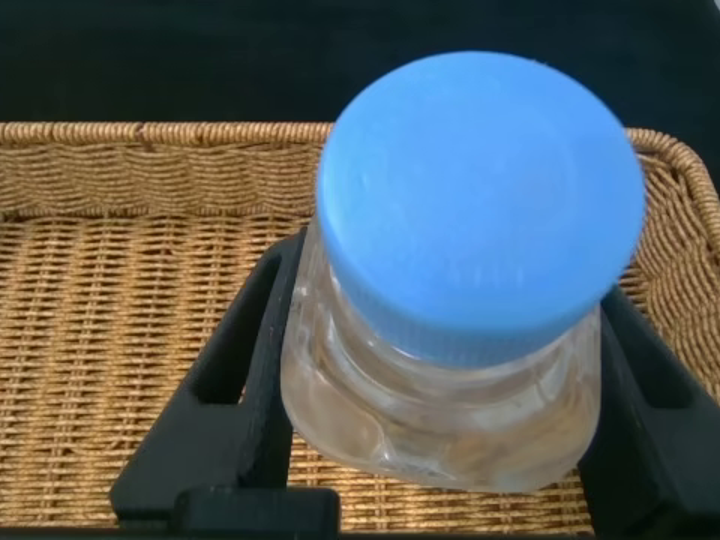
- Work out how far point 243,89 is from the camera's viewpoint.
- Its depth is about 12.9 inches.
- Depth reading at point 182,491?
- The depth is 3.0 inches.
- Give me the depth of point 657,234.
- Estimated at 9.4 inches.
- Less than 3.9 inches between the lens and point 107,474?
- No
